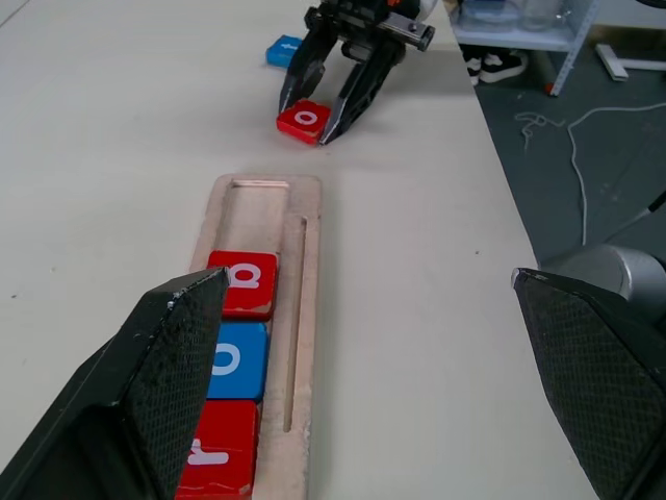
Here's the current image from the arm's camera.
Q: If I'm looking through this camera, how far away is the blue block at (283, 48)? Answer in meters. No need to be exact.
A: 0.31 m.
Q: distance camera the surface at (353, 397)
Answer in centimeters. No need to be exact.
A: 16 cm.
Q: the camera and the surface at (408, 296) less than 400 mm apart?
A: Yes.
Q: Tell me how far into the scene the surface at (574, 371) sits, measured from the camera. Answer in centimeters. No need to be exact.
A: 8 cm.
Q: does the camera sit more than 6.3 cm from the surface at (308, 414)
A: Yes.
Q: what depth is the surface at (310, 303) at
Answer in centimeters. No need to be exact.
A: 18 cm.
